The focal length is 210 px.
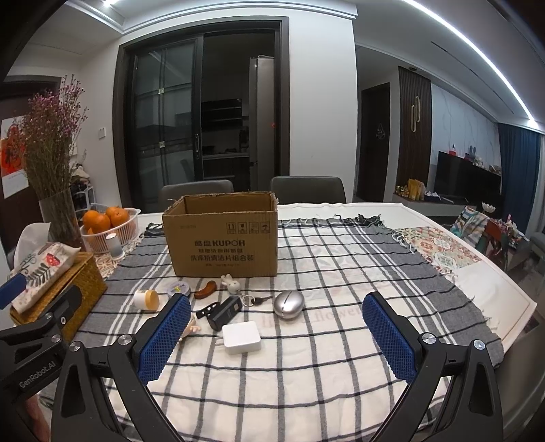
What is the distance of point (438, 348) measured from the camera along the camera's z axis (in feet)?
0.172

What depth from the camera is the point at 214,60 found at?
8.452 ft

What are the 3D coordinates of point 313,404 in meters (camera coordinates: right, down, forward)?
(0.048, 0.214, 0.196)

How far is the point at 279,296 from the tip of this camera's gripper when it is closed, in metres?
0.245

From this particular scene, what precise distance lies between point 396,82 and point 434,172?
150.4 cm

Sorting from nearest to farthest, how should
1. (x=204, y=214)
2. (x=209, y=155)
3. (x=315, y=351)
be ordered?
(x=315, y=351)
(x=204, y=214)
(x=209, y=155)

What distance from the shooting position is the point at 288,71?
1.300 metres

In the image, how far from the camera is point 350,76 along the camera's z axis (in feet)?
4.398

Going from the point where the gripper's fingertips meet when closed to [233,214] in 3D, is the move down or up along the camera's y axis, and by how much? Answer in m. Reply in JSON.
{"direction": "up", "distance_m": 0.072}

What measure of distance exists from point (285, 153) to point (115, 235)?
1.403 metres

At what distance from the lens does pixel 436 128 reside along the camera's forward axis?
2210mm

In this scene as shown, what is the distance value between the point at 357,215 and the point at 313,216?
0.187 meters

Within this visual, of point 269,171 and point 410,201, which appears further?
point 410,201

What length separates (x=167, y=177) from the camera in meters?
1.667

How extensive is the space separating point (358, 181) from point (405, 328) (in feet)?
13.635

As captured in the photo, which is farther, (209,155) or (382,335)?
(209,155)

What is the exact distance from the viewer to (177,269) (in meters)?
0.427

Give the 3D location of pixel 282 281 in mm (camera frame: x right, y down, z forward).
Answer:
(14, 99, 437)

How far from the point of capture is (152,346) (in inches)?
2.57

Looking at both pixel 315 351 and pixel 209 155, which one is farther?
pixel 209 155

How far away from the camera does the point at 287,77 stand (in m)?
1.324

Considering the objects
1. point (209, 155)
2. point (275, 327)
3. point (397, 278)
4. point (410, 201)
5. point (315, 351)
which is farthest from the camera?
point (209, 155)

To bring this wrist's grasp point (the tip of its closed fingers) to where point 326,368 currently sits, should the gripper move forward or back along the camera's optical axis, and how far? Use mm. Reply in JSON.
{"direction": "forward", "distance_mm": 118}

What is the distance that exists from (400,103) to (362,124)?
128.6 centimetres

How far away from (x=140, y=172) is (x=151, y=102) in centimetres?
66.8

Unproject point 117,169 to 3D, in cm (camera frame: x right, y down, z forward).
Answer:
(-143.9, -58.5, 143.7)

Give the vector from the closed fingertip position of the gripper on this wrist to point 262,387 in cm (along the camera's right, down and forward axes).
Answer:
(-1.9, 16.6, 9.4)
